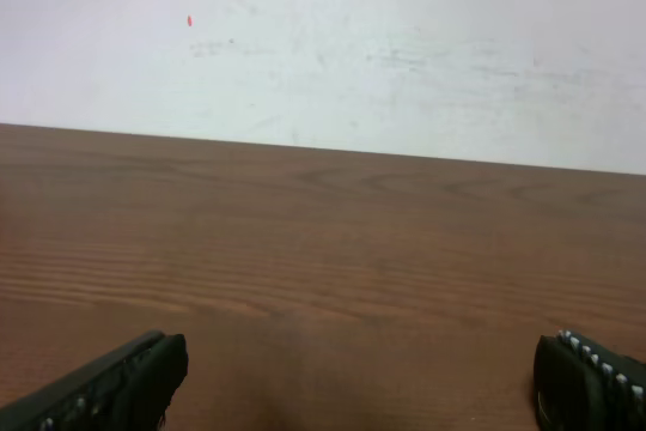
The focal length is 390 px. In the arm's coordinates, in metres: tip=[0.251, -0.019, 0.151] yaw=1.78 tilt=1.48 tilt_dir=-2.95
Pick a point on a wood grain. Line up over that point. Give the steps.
Wood grain: pixel (363, 277)
Where the gripper would land: below the image
Error right in the image ≈ 0.017 m
Error up in the image ≈ 0.220 m
Image right, in the arm's axes = (cos(yaw), sin(yaw)) = (cos(1.78), sin(1.78)) = (-0.208, 0.978)
Image up, in the arm's axes = (-sin(yaw), cos(yaw)) = (-0.978, -0.208)
Move = error right * image right + error up * image up = 0.017 * (-0.208, 0.978) + 0.220 * (-0.978, -0.208) = (-0.219, -0.029) m
New position = tip + move = (0.251, -0.019) + (-0.219, -0.029) = (0.032, -0.048) m
Length of the move = sqrt((-0.219)^2 + (-0.029)^2) = 0.221 m
Lined up before the move (within 0.02 m)? 0.221 >= 0.02, so no
